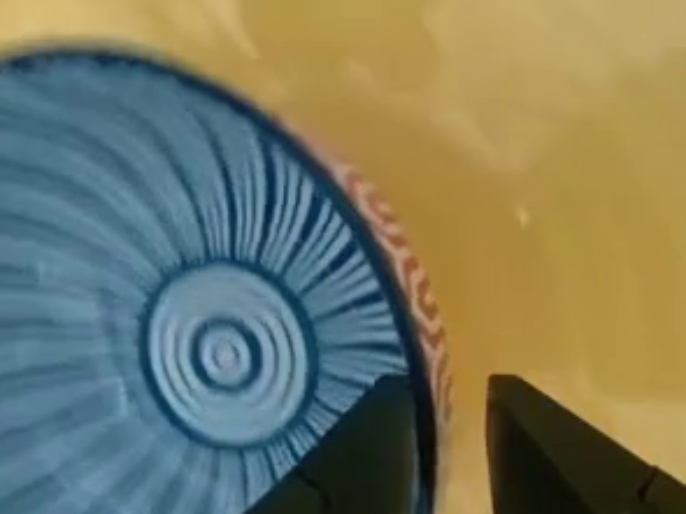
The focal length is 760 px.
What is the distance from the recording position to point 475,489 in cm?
16.3

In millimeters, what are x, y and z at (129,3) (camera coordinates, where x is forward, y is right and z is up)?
(181, -50, 59)

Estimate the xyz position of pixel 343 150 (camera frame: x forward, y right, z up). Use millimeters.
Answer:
(168, 0, 24)

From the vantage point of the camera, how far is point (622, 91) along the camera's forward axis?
143 mm

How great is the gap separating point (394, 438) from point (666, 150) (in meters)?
0.091

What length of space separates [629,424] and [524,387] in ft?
0.206

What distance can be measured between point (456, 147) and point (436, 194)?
1.1 cm

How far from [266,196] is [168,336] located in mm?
37

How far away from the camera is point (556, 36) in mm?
146

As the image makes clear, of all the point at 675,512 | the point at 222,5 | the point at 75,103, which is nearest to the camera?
the point at 675,512

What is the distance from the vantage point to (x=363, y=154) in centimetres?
16.6

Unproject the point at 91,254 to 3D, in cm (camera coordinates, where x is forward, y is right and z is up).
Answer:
(15.0, -4.9, 0.0)

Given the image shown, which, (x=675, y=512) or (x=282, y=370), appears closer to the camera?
(x=675, y=512)

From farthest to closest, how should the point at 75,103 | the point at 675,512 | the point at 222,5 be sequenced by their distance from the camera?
the point at 222,5, the point at 75,103, the point at 675,512

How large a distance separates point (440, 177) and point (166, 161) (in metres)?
0.056

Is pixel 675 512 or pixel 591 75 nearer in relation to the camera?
pixel 675 512

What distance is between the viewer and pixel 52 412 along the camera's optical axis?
0.152 metres

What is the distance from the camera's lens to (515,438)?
0.284ft

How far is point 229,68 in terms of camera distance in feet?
0.576

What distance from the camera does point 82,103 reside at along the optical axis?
0.136 metres

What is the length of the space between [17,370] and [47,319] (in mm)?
11

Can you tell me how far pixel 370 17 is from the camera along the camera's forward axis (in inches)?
6.34
